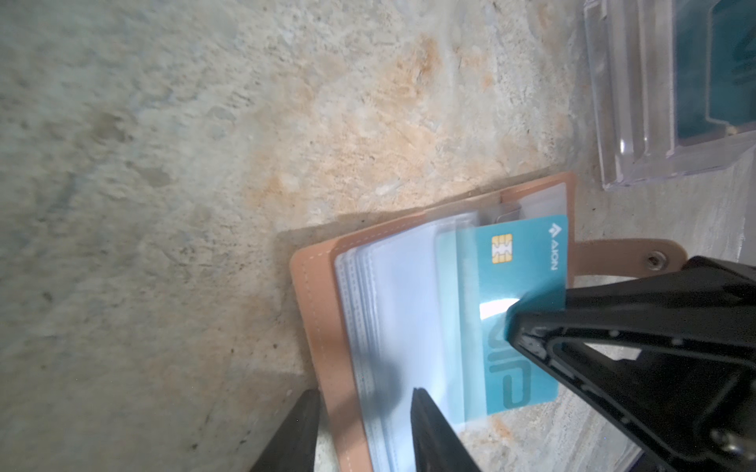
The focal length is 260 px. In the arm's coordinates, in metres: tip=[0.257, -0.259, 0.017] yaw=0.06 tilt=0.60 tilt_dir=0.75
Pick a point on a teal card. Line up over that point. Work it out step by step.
Teal card: at (520, 262)
Going straight down, the gripper lands at: (360, 389)
Gap right in the picture ≈ 0.064 m
Gap up in the picture ≈ 0.043 m
Picture right, in the arm's axes = (cos(yaw), sin(yaw)) = (cos(0.06), sin(0.06)) = (0.998, 0.060)
Picture up, in the arm's axes = (-sin(yaw), cos(yaw)) = (-0.060, 0.998)
Move = gap right × picture right + gap up × picture up = 0.064 × (0.998, 0.060) + 0.043 × (-0.060, 0.998) = (0.061, 0.047) m
Target = tip + move = (0.257, -0.259) + (0.061, 0.047) = (0.318, -0.212) m
Length of the move = √(0.061² + 0.047²) = 0.077 m
Lined up to begin with (within 0.02 m)? 0.077 ≥ 0.02, so no
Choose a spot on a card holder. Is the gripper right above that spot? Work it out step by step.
Card holder: at (315, 327)
Going straight down, the gripper lands at: (360, 389)
Gap right in the picture ≈ -0.016 m
Gap up in the picture ≈ 0.026 m
Picture right, in the arm's axes = (cos(yaw), sin(yaw)) = (cos(0.06), sin(0.06)) = (0.998, 0.060)
Picture up, in the arm's axes = (-sin(yaw), cos(yaw)) = (-0.060, 0.998)
Move = gap right × picture right + gap up × picture up = -0.016 × (0.998, 0.060) + 0.026 × (-0.060, 0.998) = (-0.018, 0.025) m
Target = tip + move = (0.257, -0.259) + (-0.018, 0.025) = (0.239, -0.234) m
Length of the move = √((-0.018)² + 0.025²) = 0.031 m
Lined up (within 0.02 m)? 0.031 ≥ 0.02, so no
